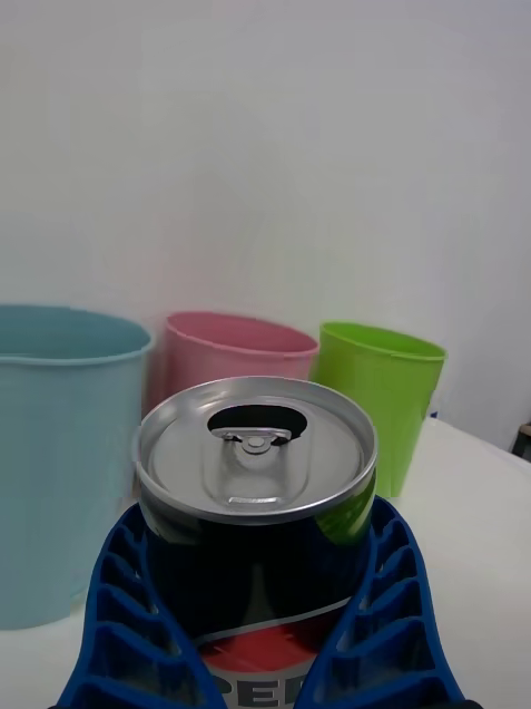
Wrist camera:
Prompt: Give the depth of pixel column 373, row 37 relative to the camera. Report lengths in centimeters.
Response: I'd estimate 54.1 cm.

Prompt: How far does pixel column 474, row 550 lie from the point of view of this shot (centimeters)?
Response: About 53.4 cm from the camera.

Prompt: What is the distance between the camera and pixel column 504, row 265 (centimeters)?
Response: I'd say 92.3 cm.

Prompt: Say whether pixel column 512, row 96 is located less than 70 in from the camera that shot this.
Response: yes

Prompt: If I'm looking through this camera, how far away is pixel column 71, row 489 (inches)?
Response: Roughly 12.5 in from the viewpoint.

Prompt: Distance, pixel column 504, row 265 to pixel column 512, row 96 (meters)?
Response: Best guess: 0.323 m.

